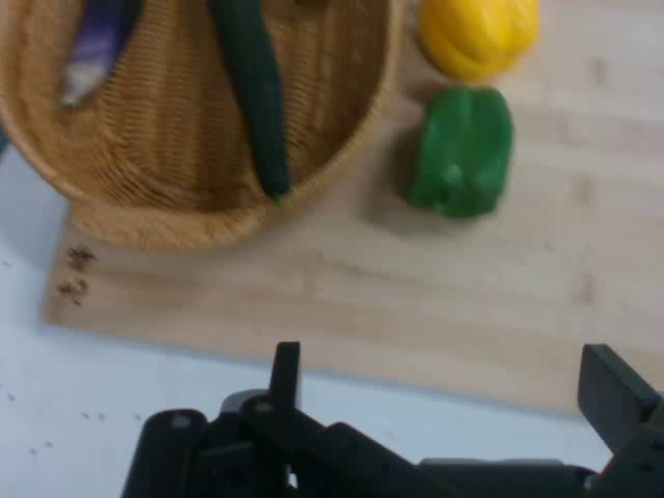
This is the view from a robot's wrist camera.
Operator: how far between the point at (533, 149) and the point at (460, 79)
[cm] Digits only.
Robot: 7.5
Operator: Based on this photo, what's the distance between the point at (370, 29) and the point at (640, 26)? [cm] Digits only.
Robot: 22.0
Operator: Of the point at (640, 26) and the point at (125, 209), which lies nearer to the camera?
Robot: point at (125, 209)
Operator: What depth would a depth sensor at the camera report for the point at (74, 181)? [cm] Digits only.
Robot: 41.0
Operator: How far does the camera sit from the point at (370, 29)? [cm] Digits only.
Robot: 43.9
